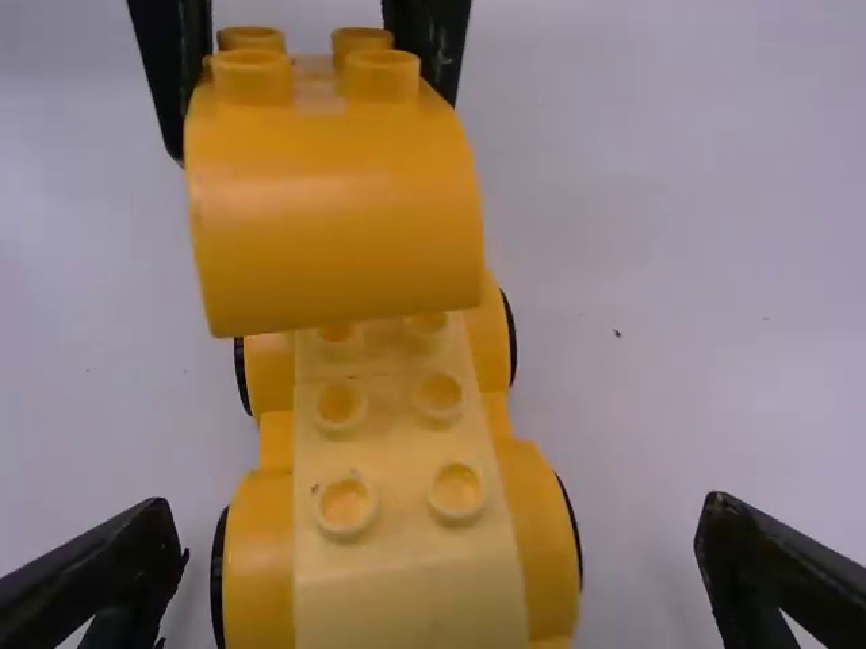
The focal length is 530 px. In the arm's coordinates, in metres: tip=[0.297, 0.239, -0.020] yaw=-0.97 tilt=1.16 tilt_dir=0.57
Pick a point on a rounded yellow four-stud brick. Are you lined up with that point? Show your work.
Rounded yellow four-stud brick: at (332, 203)
Where the gripper would land if it went straight down: (438, 525)
Gap right in the picture ~ -0.016 m
Gap up in the picture ~ 0.014 m
Picture right, in the arm's axes = (cos(yaw), sin(yaw)) = (cos(-0.97), sin(-0.97)) = (0.565, -0.825)
Picture up, in the arm's axes = (-sin(yaw), cos(yaw)) = (0.825, 0.565)
Move = gap right * picture right + gap up * picture up = -0.016 * (0.565, -0.825) + 0.014 * (0.825, 0.565) = (0.003, 0.021) m
Goal = tip + move = (0.297, 0.239) + (0.003, 0.021) = (0.300, 0.260) m
Distance to move = sqrt(0.003**2 + 0.021**2) = 0.021 m
Lined up (within 0.02 m)? 0.021 >= 0.02, so no
